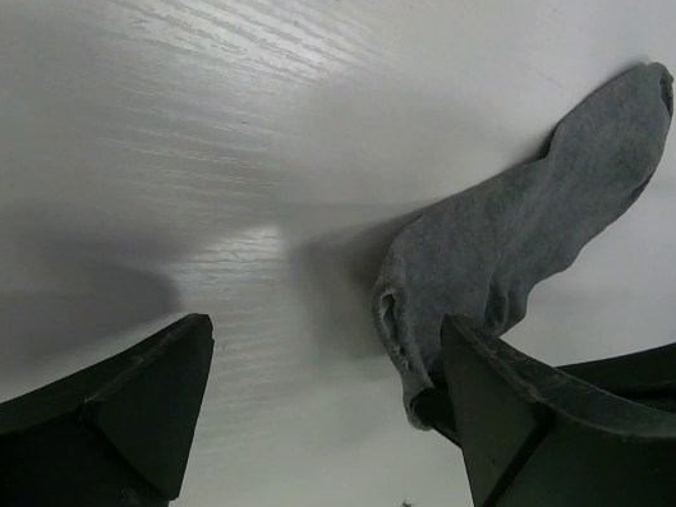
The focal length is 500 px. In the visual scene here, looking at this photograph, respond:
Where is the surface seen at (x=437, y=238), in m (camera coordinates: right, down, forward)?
(0.041, -0.006, 0.203)

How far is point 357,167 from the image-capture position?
0.177 m

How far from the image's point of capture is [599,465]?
2.32 inches

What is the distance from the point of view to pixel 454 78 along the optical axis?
0.613 ft

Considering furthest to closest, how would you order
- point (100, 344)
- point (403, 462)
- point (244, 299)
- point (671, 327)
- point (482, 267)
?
point (671, 327)
point (403, 462)
point (482, 267)
point (244, 299)
point (100, 344)

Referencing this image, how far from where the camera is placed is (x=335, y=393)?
21.5 cm

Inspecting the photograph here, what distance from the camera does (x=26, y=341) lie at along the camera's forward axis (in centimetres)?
13.4

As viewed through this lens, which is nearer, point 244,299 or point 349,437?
point 244,299

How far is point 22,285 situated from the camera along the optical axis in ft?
0.421

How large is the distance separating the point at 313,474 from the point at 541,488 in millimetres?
170

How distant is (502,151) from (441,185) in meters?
0.037

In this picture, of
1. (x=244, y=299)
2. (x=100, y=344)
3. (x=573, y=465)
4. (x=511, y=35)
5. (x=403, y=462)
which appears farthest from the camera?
(x=403, y=462)

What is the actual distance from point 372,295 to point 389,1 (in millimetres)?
100

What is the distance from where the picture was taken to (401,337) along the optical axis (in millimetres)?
190

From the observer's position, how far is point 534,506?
8.0 centimetres

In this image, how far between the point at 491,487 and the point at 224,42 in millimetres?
127

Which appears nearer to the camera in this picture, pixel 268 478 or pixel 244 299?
pixel 244 299

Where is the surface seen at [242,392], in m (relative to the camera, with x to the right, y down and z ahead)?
(-0.036, 0.052, 0.184)

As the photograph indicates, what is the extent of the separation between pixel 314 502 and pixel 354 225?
140 millimetres

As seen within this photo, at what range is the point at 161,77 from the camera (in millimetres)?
130

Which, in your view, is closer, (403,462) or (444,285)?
(444,285)

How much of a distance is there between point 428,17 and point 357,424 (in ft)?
0.569

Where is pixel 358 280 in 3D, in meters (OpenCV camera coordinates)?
(0.008, 0.011, 0.197)
